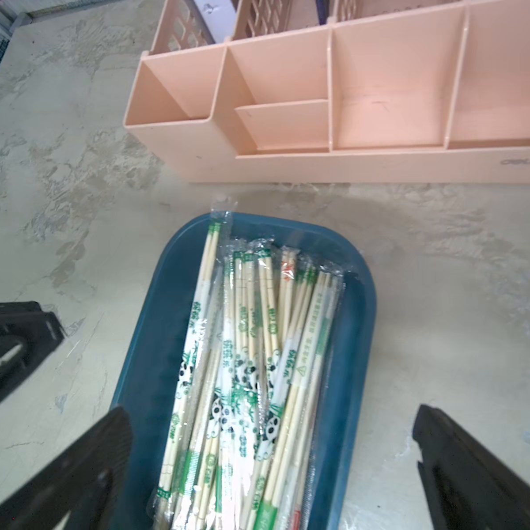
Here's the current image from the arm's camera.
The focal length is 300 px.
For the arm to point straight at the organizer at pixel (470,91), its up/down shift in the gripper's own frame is 96 mm up.
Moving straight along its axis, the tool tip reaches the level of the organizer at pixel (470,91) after 200 mm.
